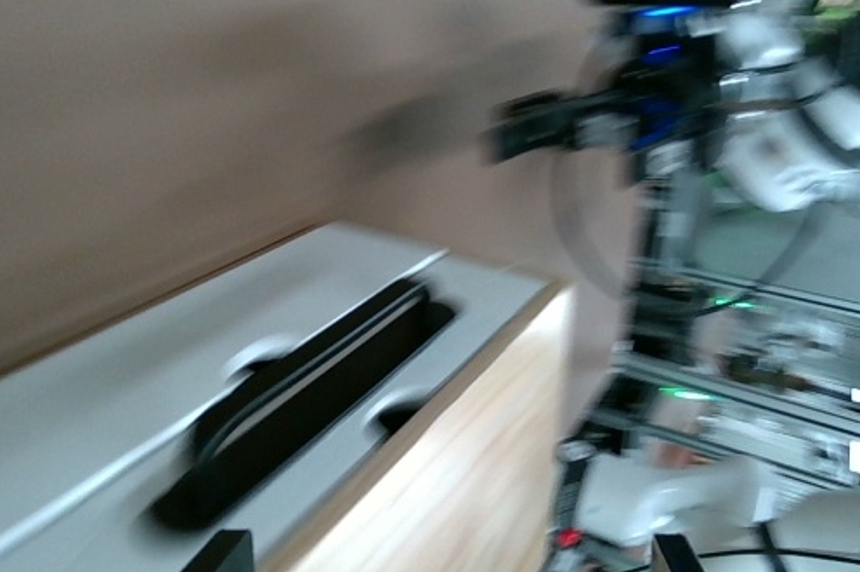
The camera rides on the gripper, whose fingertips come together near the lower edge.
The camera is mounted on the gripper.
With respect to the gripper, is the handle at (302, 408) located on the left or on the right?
left

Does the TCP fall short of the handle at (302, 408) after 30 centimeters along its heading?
No.

